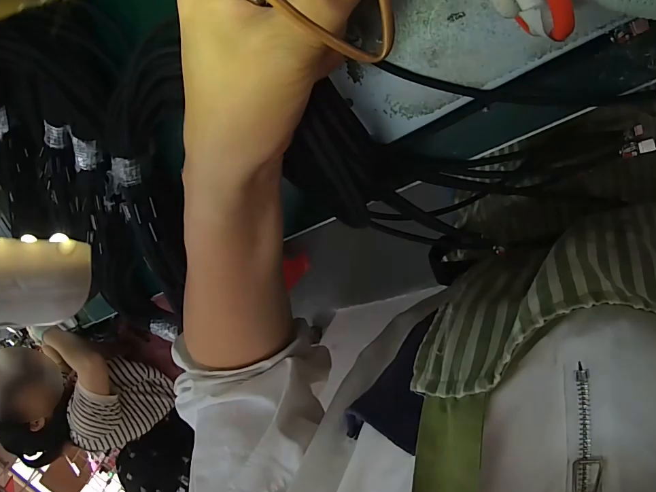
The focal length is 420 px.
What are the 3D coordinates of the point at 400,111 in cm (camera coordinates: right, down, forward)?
(3.7, -6.9, 20.6)

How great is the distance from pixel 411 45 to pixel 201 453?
0.937 ft

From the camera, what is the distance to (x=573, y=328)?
144 millimetres

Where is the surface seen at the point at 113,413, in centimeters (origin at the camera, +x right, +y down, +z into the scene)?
(-56.0, 44.2, 92.0)

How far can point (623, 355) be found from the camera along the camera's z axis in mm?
131

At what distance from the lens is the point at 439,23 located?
0.551 feet

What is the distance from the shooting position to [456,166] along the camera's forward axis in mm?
230

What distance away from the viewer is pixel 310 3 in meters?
0.120

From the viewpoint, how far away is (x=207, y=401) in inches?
10.81

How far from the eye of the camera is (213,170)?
0.535 ft

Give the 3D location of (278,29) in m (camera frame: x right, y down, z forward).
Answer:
(-0.018, -0.071, 0.124)

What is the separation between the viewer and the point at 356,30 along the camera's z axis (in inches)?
7.39

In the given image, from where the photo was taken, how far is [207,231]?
0.189 meters
